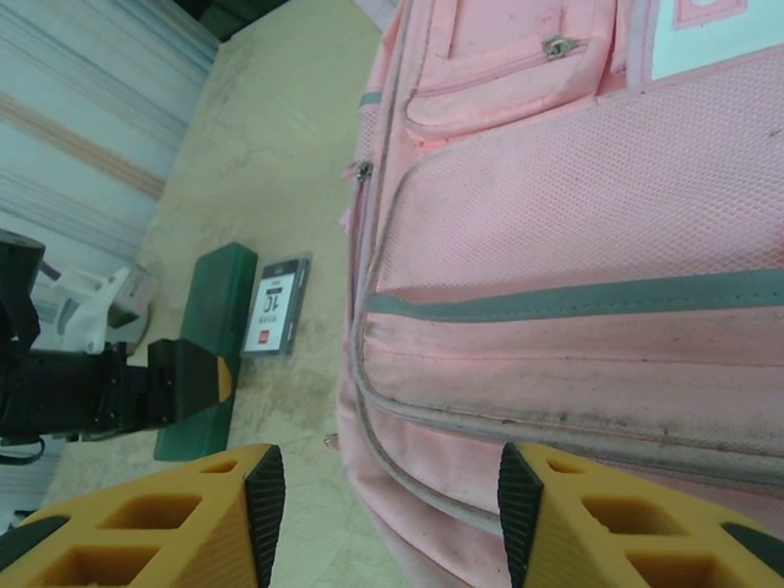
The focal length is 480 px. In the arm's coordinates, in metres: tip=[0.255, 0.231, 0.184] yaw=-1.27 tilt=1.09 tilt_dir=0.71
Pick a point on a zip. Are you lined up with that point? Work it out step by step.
Zip: at (559, 48)
Spot straight below the gripper: (545, 499)
Error right in the picture ≈ 0.035 m
Error up in the picture ≈ 0.193 m
Picture right, in the arm's axes = (cos(yaw), sin(yaw)) = (cos(-1.27), sin(-1.27)) = (0.296, -0.955)
Picture up, in the arm's axes = (-sin(yaw), cos(yaw)) = (0.955, 0.296)
Move = error right × picture right + error up × picture up = 0.035 × (0.296, -0.955) + 0.193 × (0.955, 0.296) = (0.195, 0.024) m
Target = tip + move = (0.255, 0.231) + (0.195, 0.024) = (0.450, 0.255) m
Distance to move = √(0.195² + 0.024²) = 0.196 m
Lined up (within 0.02 m)? 0.196 ≥ 0.02, so no
